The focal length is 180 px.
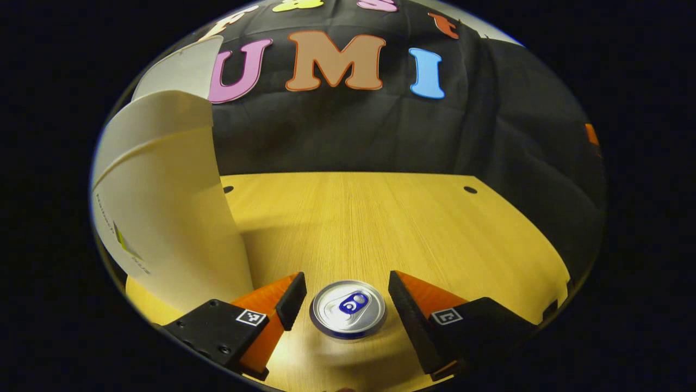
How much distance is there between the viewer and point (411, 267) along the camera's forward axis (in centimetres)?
24.2

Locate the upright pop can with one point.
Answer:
[348,309]

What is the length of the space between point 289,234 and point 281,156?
415mm

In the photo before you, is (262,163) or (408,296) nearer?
(408,296)

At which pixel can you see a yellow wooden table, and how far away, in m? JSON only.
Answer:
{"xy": [370, 228], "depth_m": 0.336}

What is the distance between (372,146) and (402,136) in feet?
0.404

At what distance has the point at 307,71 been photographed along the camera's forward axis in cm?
41.2

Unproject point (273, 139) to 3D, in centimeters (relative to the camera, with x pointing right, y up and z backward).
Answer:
(-27.1, 24.0, -55.3)

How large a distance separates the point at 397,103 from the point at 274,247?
627 mm

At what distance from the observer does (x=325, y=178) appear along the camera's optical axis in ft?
1.842

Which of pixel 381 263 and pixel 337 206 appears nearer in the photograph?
pixel 381 263

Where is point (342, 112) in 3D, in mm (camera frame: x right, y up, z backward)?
(-19, 338, -535)

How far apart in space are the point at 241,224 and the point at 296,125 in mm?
419

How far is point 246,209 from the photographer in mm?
374

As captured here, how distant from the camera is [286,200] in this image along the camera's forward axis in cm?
42.3

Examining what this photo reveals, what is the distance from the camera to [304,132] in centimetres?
56.2

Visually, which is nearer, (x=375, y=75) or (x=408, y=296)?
(x=408, y=296)

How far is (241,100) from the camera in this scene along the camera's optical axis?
1.389 ft

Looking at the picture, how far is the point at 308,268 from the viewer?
23.9 centimetres
